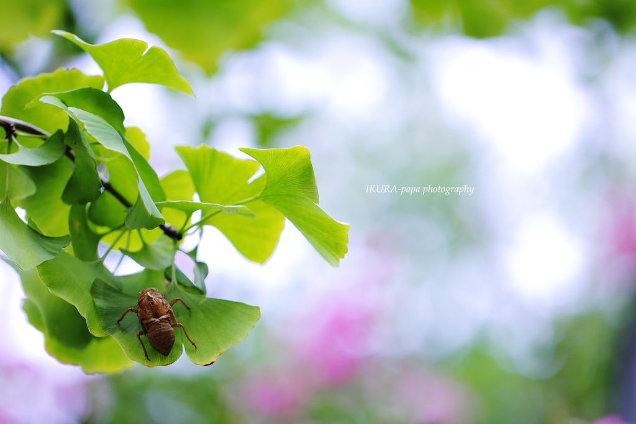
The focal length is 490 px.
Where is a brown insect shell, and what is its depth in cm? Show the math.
Pixel: (156, 320)
Edge pixels: (147, 288), (166, 355)
Apparent size = sqrt((166 - 147)^2 + (355 - 288)^2) = 70 px
Actual size: about 2.7 cm
Depth = focal length * actual size / apparent size = 490 * 2.7 / 70 = 18.9 cm
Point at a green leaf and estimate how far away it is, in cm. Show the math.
Pixel: (196, 322)
Edge pixels: (100, 313), (253, 327)
Apparent size = sqrt((253 - 100)^2 + (327 - 313)^2) = 154 px
Actual size: about 6.4 cm
Depth = focal length * actual size / apparent size = 490 * 6.4 / 154 = 20.4 cm
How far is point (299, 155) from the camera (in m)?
0.211
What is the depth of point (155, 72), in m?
0.241
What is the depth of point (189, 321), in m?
0.209
